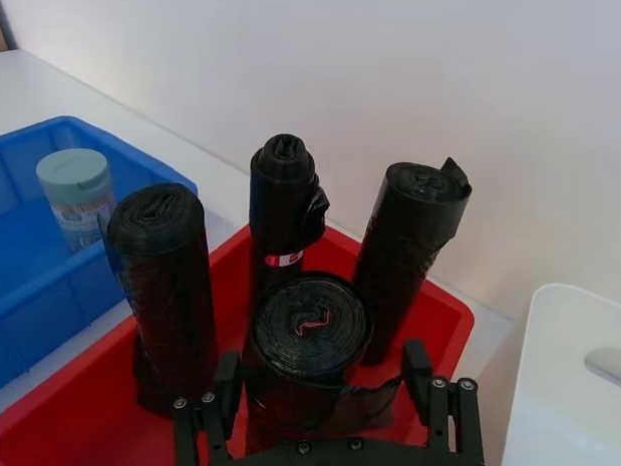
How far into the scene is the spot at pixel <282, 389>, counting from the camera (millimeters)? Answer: approx. 137 millimeters
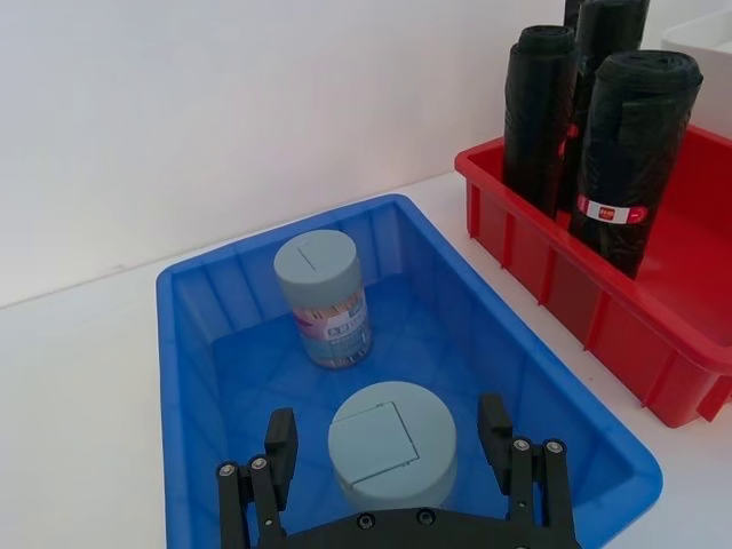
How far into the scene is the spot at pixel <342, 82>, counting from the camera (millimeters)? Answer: approx. 383 millimeters
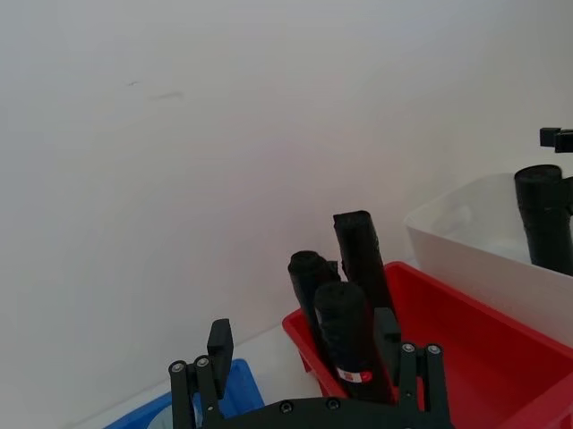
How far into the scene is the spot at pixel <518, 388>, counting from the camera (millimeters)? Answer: approx. 326 millimeters
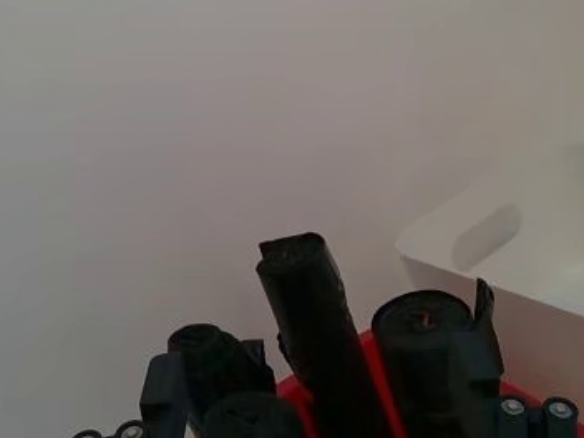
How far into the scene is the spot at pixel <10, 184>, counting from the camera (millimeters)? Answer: approx. 412 millimeters
